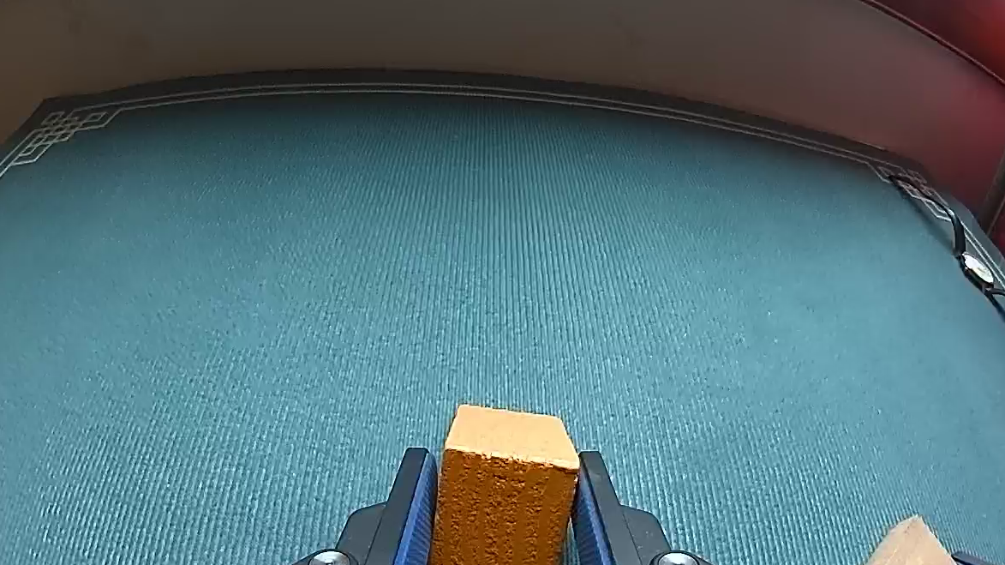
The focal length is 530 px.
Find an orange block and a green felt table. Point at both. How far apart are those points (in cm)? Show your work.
Orange block: at (503, 508), depth: about 10.6 cm
Green felt table: at (499, 260), depth: about 19.4 cm
Difference across the image: about 6.2 cm
Depth difference = 19.4 - 10.6 = 8.8 cm
Distance = sqrt(difference across the image^2 + depth difference^2) = sqrt(6.2^2 + 8.8^2) = 10.8 cm
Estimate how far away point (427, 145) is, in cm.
24.6
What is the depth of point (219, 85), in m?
0.282
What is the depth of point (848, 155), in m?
0.326
